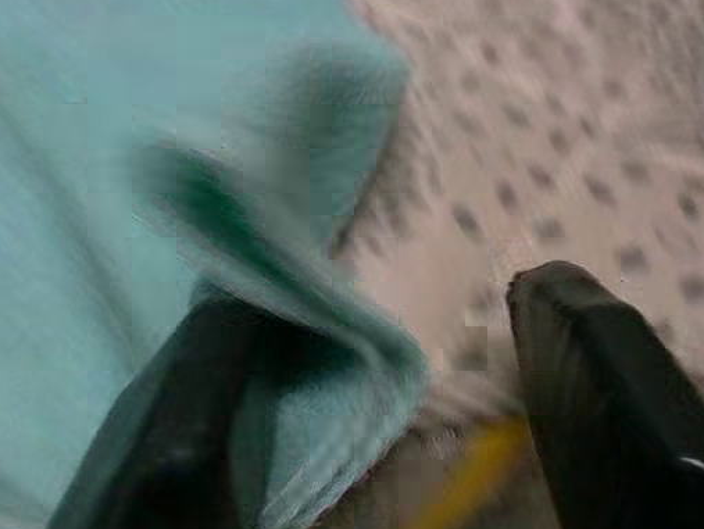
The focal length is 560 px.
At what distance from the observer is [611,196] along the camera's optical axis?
0.149 meters

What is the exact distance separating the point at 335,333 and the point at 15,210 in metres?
0.060

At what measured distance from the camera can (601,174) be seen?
0.153 metres

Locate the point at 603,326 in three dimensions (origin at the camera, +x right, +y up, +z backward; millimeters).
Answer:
(32, -8, -72)

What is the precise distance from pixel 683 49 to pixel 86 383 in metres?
0.215

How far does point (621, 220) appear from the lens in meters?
0.144

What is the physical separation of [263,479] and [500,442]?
47 mm

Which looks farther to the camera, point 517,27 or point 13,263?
point 517,27

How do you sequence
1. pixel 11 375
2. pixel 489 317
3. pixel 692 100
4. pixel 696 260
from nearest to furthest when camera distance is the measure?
pixel 11 375
pixel 489 317
pixel 696 260
pixel 692 100

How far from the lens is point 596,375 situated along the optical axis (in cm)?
6.7

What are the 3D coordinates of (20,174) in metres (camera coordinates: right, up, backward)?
(-0.061, 0.017, -0.104)

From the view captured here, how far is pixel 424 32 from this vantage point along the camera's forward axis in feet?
0.568

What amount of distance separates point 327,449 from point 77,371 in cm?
4.1

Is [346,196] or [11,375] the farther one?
[346,196]

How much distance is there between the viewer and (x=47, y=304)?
8.9 cm

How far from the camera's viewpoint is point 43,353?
0.086 m

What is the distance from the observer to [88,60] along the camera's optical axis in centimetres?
12.5

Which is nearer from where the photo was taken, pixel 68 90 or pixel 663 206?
pixel 68 90

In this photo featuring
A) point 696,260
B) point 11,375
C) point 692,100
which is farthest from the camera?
point 692,100

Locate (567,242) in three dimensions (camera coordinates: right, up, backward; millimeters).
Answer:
(52, 5, -136)

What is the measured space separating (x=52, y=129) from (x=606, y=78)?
160 mm

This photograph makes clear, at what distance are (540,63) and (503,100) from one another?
0.027m

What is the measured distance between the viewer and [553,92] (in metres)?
0.170
